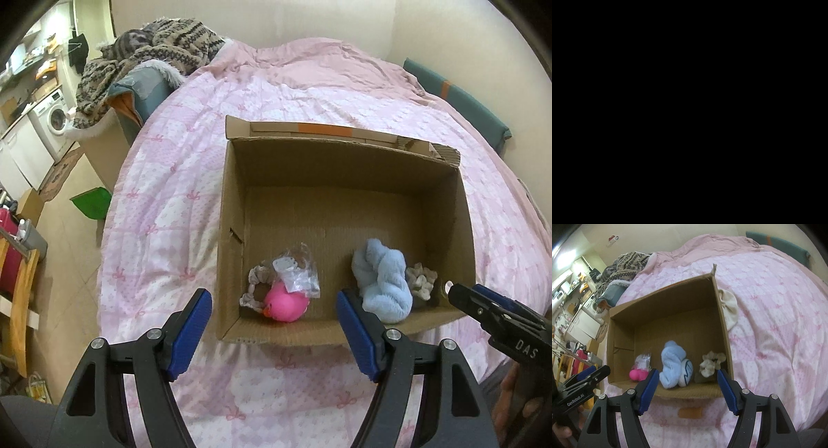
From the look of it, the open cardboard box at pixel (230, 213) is 0.192 meters from the camera.
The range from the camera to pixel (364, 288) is 0.230 meters.
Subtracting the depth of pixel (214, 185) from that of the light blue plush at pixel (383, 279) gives -0.144 meters.
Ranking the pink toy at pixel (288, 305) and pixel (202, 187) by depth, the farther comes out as pixel (202, 187).
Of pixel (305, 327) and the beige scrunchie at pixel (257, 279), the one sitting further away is the beige scrunchie at pixel (257, 279).
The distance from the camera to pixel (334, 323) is 0.220 meters.
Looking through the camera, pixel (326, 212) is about 0.277 meters away.
